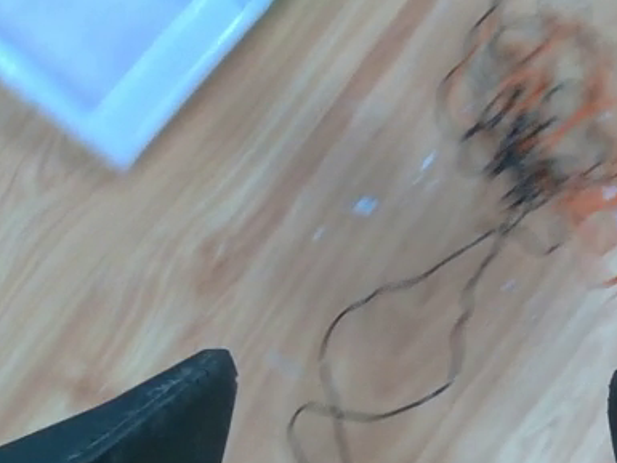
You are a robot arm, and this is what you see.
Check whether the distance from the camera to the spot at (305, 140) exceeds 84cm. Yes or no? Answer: no
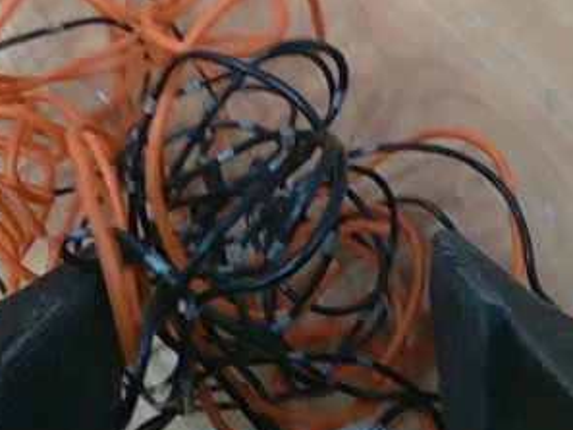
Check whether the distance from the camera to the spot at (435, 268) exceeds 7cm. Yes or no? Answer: yes
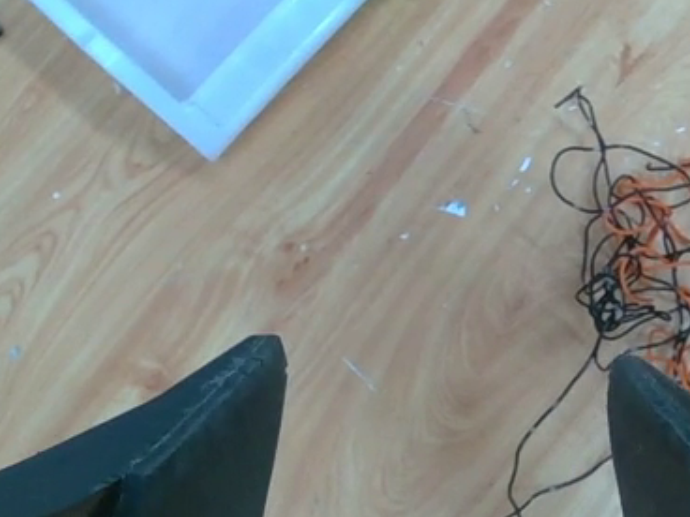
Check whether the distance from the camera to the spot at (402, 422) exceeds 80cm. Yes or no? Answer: no
